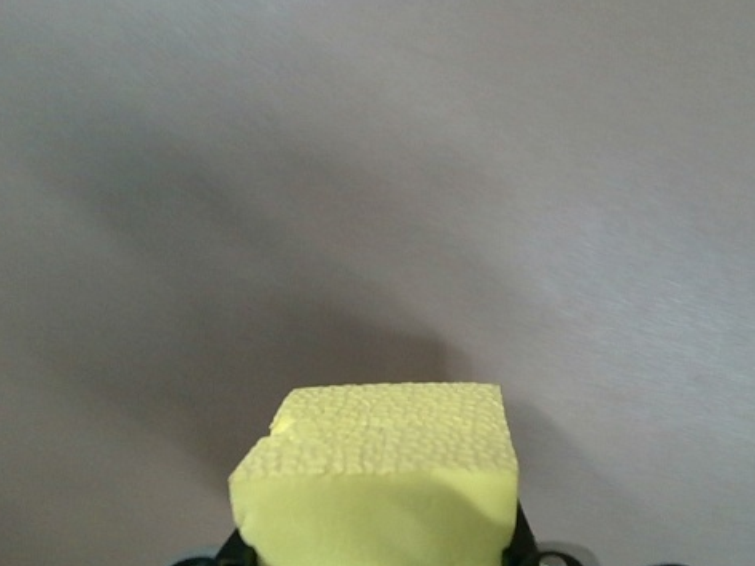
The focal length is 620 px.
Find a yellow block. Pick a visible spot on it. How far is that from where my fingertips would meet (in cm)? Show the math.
Where the fingertips would meet: pixel (390, 506), depth ≈ 16.4 cm
Yellow block: pixel (375, 498), depth ≈ 11.4 cm
Forward = object depth - fingertip depth = 11.4 - 16.4 = -5.0 cm
Right of the fingertips ≈ 0.0 cm
Down from the fingertips ≈ -2.0 cm
Total distance = √(forward² + right² + down²) = √((-5.0)² + 0.0² + (-2.0)²) = 5.4 cm
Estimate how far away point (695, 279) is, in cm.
19.9
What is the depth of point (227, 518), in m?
0.212
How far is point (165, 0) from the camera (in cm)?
19.8
